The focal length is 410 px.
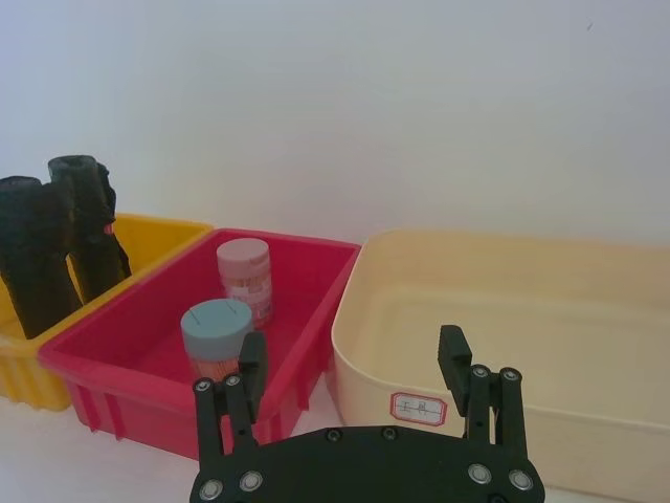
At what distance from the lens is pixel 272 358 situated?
37.7 cm

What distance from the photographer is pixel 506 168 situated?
444mm

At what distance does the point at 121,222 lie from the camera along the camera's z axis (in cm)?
50.8

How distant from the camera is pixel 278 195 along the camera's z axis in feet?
1.74

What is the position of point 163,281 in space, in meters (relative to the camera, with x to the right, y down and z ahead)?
(-0.164, 0.028, 0.388)

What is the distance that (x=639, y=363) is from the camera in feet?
1.22

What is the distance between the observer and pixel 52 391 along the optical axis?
1.022 ft

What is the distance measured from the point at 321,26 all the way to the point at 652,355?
0.46 m

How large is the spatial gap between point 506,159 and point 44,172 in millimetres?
654

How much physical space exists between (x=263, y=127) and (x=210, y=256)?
167 mm

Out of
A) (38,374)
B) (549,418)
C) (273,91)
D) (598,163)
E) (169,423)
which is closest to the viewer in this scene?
(549,418)

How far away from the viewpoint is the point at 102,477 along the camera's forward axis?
0.27 meters

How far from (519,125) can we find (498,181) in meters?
0.06

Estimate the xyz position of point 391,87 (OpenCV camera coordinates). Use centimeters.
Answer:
(5.8, -17.5, 43.7)

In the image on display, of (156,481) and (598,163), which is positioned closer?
(156,481)

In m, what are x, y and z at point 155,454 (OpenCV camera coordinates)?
(-0.129, 0.143, 0.289)

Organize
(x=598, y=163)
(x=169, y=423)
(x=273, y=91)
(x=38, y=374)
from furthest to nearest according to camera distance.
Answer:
(x=273, y=91)
(x=598, y=163)
(x=38, y=374)
(x=169, y=423)

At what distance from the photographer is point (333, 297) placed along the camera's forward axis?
344 millimetres

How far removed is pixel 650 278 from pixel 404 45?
34.8 cm

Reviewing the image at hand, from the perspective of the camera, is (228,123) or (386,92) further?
(228,123)

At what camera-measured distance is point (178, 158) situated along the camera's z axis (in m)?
0.55

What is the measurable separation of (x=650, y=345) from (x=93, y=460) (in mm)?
487

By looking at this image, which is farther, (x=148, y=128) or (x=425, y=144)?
(x=148, y=128)
